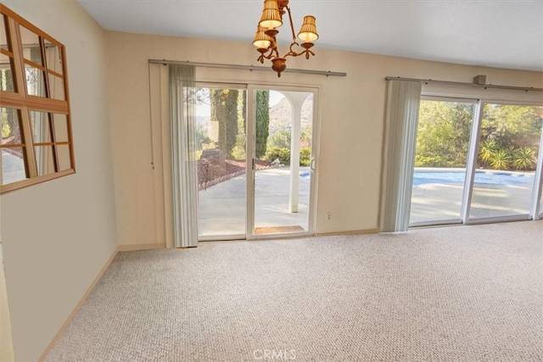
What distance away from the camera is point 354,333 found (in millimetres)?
2002

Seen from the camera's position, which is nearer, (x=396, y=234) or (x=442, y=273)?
(x=442, y=273)

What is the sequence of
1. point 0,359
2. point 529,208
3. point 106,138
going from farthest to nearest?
point 529,208 → point 106,138 → point 0,359

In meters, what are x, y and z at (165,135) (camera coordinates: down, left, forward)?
(-0.52, 1.20, 3.27)

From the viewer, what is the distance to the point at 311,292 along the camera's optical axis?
2.52 meters

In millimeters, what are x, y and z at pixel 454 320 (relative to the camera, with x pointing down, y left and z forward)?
(1048, -1377, 2166)

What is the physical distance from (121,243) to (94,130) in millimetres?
1375

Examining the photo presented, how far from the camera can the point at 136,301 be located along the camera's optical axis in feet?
7.66

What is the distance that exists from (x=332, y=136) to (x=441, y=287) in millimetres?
2066

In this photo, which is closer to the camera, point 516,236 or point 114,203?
point 114,203

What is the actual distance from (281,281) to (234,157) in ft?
5.27

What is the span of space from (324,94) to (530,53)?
2.54 m

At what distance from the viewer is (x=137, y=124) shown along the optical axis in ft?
10.5

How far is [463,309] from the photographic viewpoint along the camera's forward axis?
2.30m

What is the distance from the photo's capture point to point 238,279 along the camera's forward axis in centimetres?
272

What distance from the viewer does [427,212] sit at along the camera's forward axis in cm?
452

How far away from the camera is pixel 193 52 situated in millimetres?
3209

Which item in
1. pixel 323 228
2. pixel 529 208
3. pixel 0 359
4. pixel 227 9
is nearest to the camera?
pixel 0 359

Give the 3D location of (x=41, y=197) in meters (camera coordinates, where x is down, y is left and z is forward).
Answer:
(0.10, 1.38, 1.73)

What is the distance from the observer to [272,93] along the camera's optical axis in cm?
361

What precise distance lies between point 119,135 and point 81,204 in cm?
112

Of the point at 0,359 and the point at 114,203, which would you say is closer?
the point at 0,359

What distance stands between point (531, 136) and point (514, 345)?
4.25 m
